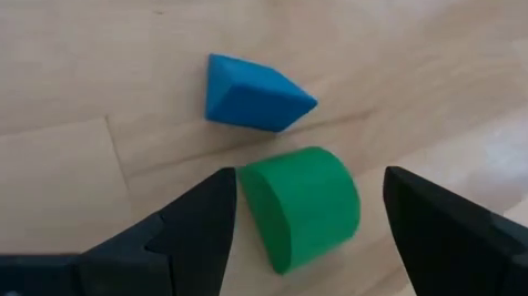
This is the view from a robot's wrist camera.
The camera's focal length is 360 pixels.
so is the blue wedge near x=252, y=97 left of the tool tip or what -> Yes.
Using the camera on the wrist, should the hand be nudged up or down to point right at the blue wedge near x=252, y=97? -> Up.
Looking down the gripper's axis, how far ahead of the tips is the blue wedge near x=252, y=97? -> About 1.2 cm.
